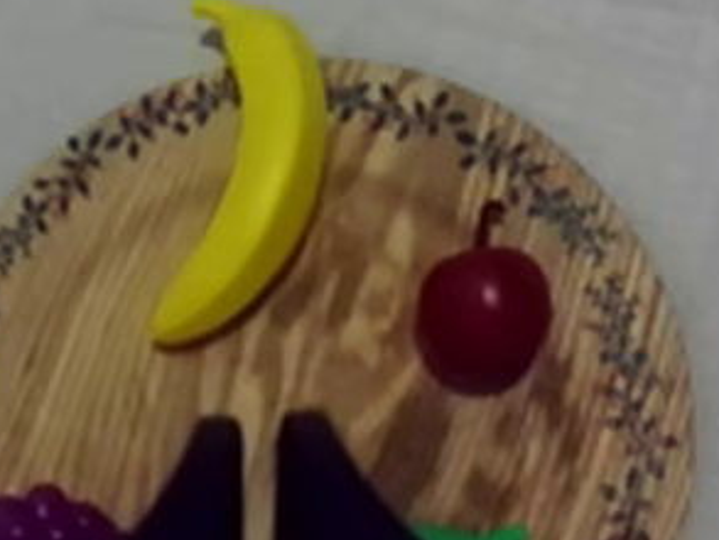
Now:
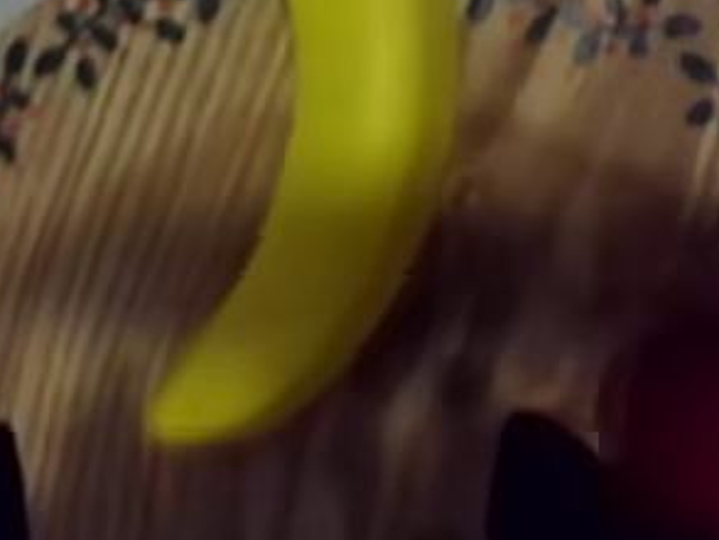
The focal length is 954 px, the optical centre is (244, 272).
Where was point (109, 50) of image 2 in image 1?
[147, 137]
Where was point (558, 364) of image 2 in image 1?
[389, 305]
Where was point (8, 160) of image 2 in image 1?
[83, 194]
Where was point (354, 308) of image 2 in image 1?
[265, 244]
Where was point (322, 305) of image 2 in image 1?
[247, 241]
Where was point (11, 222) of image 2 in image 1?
[81, 227]
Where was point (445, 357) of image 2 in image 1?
[323, 302]
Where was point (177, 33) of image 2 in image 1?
[185, 129]
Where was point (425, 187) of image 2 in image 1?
[305, 187]
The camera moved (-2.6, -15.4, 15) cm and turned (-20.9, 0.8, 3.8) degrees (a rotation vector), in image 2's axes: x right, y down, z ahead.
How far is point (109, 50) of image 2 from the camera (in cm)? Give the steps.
Same point in image 1: (147, 137)
Lens distortion: small
With the camera's turn undone = (147, 137) rotated by (20.9, -0.8, -3.8) degrees = (97, -247)
Shift in y = -247 − 50 = -297 px
Pixels from centre = -247 − 272 = -519 px
Depth = (focal length × move down − pixels from centre × move ahead) / shift = (954 × (-15.4) − (-519) × 15) / (-297) = (-14691.6 − (-7785)) / (-297) = -6906.6 / (-297) = 23.3 cm
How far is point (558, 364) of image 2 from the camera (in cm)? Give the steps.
Same point in image 1: (389, 305)
Lens distortion: too large to triangulate
Depth by eye ≈ 22.3 cm
